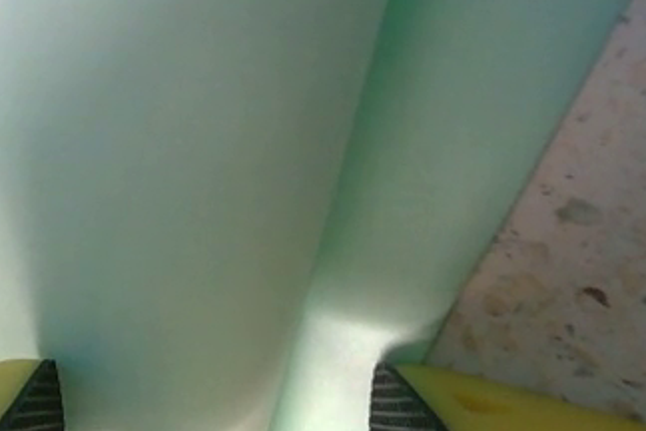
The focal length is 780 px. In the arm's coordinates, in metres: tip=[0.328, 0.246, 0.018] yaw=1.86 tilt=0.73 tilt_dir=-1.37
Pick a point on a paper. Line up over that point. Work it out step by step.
Paper: pixel (212, 52)
Going straight down, the gripper lands at: (230, 390)
Offset right in the image ≈ -0.002 m
Offset up in the image ≈ 0.043 m
Image right, in the arm's axes = (cos(yaw), sin(yaw)) = (cos(1.86), sin(1.86)) = (-0.285, 0.958)
Image up, in the arm's axes = (-sin(yaw), cos(yaw)) = (-0.958, -0.285)
Move = offset right · image right + offset up · image up = -0.002 · (-0.285, 0.958) + 0.043 · (-0.958, -0.285) = (-0.041, -0.014) m
New position = tip + move = (0.328, 0.246) + (-0.041, -0.014) = (0.287, 0.232) m
Length of the move = √((-0.041)² + (-0.014)²) = 0.043 m
Lined up before moving (within 0.02 m)? 0.043 ≥ 0.02, so no
